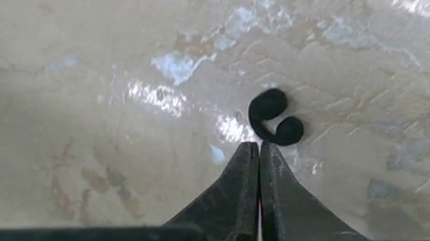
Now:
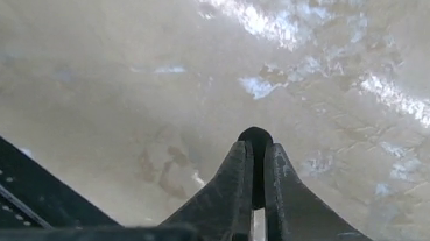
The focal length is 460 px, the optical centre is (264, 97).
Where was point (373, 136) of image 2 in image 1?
[353, 113]
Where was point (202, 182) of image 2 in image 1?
[131, 211]
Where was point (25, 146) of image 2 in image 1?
out of view
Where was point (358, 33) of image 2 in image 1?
out of view
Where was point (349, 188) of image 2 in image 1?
[329, 194]
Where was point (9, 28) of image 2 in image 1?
out of view
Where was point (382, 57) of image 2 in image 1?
out of view
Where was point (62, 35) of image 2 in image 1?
out of view
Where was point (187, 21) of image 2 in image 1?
out of view
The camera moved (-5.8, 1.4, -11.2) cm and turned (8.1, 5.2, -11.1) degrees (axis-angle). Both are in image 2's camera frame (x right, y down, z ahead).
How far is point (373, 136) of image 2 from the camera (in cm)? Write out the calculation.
Same point in image 1: (353, 113)
Lens distortion: small
Without the rotation = (353, 113) rotated by (-8.1, -5.2, 11.1) degrees = (301, 191)
Shift in x = 301 − 373 = -72 px
Pixels from centre = 301 − 264 = 37 px
Depth = (focal length × move right − pixels from centre × move ahead) ÷ shift = (460 × (-5.8) − 37 × (-11.2)) ÷ (-72) = (-2668 − (-414.4)) ÷ (-72) = -2253.6 ÷ (-72) = 31.3 cm
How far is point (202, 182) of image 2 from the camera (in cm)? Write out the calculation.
Same point in image 1: (131, 211)
Lens distortion: small
Without the rotation = (131, 211) rotated by (-8.1, -5.2, 11.1) degrees = (50, 253)
Shift in x = 50 − 202 = -152 px
Pixels from centre = 50 − 264 = -214 px
Depth = (focal length × move right − pixels from centre × move ahead) ÷ shift = (460 × (-5.8) − (-214) × (-11.2)) ÷ (-152) = (-2668 − 2396.8) ÷ (-152) = -5064.8 ÷ (-152) = 33.3 cm
